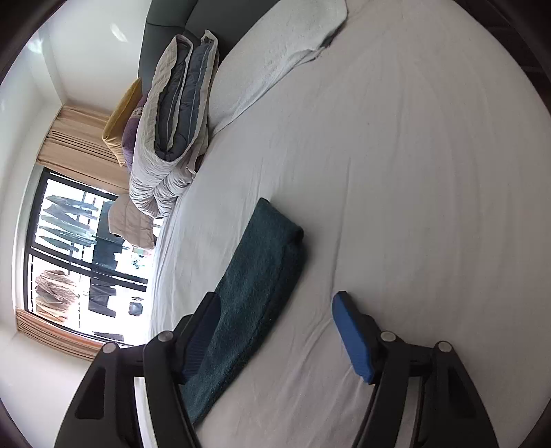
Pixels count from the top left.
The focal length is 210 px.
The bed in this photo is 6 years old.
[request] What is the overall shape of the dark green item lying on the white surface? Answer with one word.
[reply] Rectangular
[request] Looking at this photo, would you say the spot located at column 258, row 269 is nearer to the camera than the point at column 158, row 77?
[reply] Yes.
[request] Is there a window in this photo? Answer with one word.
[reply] Yes
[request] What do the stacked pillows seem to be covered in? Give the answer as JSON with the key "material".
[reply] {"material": "fabric"}
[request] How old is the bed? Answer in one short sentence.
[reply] The bed is 6 years old.
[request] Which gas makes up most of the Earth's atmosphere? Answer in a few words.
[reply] Nitrogen gas
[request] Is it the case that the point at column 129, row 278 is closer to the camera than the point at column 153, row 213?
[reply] No.
